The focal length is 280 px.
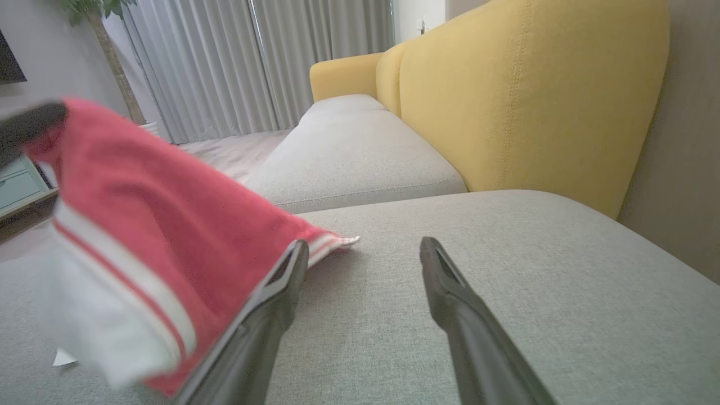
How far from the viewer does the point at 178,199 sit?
0.181 meters

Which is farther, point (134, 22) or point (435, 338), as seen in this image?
point (134, 22)

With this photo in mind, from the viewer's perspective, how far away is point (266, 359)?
7.1 centimetres

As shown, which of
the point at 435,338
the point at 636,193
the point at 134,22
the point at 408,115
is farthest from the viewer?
the point at 134,22

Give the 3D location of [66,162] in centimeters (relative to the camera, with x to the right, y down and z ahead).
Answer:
(-16.4, -3.5, 14.7)

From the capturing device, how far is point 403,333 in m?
0.218

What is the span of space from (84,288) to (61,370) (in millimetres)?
159

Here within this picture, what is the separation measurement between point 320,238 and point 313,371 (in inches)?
4.62

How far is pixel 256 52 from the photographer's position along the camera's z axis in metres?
3.154

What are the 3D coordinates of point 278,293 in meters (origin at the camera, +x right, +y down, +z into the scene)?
(-0.024, 0.020, 0.083)

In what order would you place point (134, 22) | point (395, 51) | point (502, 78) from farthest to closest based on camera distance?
point (134, 22), point (395, 51), point (502, 78)

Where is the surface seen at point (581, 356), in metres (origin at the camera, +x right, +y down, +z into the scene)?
(0.155, 0.092, 0.189)

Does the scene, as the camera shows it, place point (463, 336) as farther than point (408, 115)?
No

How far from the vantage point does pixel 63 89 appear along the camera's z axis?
2.185 meters

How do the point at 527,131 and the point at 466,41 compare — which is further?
the point at 466,41

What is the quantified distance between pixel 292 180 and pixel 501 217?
0.462 meters

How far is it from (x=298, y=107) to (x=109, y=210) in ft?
12.062

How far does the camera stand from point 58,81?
7.039 ft

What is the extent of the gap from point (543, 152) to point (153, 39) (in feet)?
13.640

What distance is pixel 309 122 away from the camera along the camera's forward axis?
4.377 feet

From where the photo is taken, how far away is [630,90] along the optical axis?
1.496 ft

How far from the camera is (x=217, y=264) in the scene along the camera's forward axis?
0.195m

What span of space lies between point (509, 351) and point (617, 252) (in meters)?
0.323
